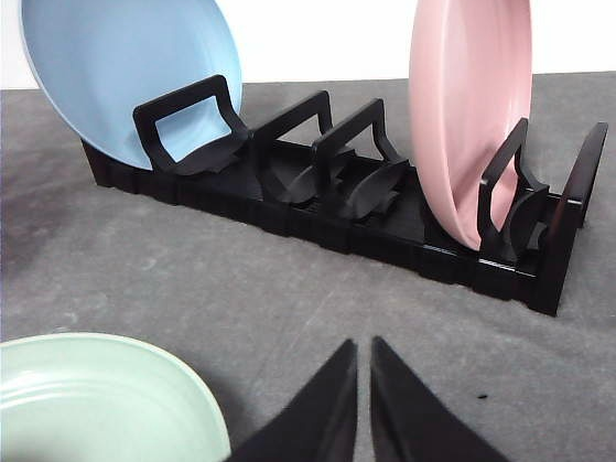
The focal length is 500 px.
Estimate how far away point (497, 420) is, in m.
0.239
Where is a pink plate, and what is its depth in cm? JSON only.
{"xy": [468, 95], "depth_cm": 34.8}
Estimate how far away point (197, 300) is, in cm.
31.7
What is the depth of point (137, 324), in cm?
30.1
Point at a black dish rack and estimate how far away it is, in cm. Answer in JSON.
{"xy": [364, 210], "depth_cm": 36.8}
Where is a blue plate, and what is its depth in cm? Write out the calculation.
Pixel: (116, 67)
Opposite edges: (31, 71), (240, 71)
Size in the image = 240 - 31 = 209 px
Actual size ≈ 18.9 cm
Distance = focal length × actual size / size in the image = 500 × 18.9 / 209 = 45.2 cm
